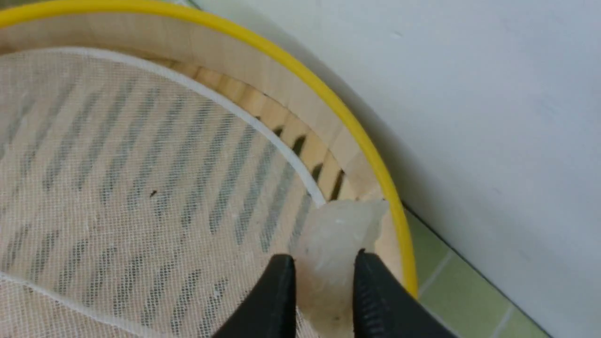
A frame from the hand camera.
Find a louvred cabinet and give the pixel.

I don't see any louvred cabinet in this image.

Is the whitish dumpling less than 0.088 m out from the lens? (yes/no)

no

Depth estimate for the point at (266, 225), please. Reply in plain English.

Approximately 0.203 m.

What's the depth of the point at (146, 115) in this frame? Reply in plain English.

Roughly 0.211 m.

